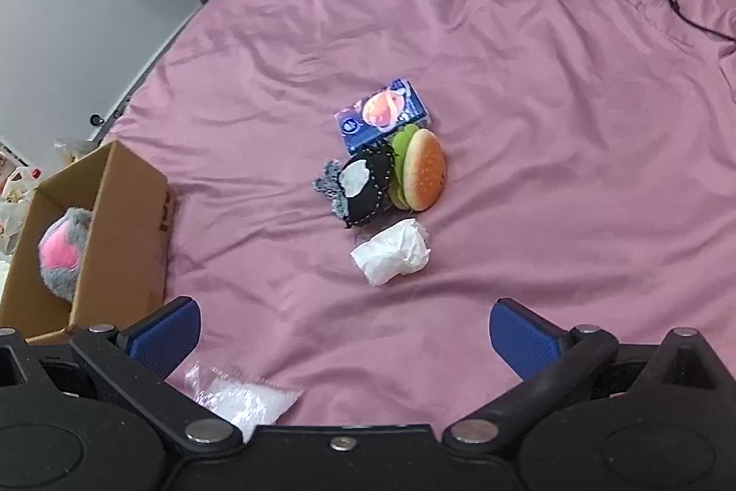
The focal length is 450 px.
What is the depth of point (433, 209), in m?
0.321
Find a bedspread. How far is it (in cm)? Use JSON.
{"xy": [632, 159], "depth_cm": 27.6}
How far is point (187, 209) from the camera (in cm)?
44.5
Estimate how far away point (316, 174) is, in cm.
39.7
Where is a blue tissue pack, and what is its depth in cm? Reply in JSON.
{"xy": [396, 104], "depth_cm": 37.1}
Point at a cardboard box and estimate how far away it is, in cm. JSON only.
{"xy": [130, 198], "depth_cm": 38.9}
